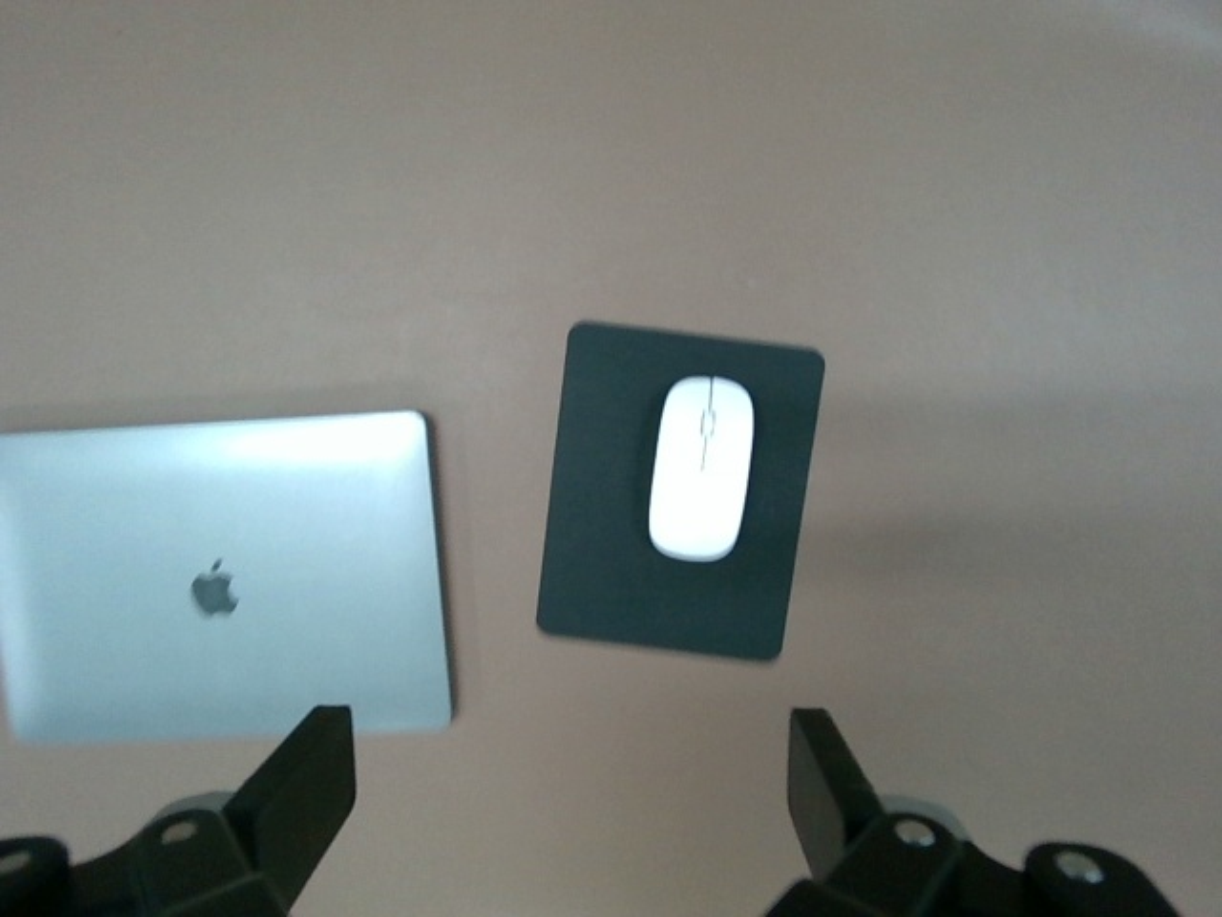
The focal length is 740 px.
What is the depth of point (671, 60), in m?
0.452
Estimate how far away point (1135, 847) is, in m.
0.504
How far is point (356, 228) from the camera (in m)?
0.466
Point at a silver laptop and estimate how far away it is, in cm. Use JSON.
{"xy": [210, 577], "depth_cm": 48.7}
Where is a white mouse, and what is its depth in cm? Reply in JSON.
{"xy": [707, 430], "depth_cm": 45.5}
